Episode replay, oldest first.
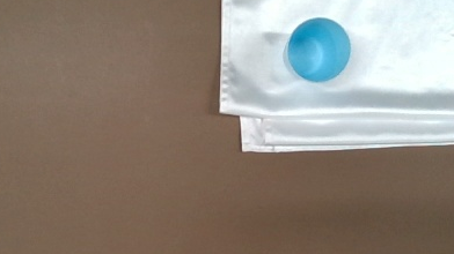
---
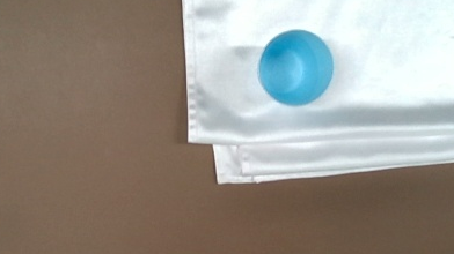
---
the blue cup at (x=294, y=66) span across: 0.078 metres
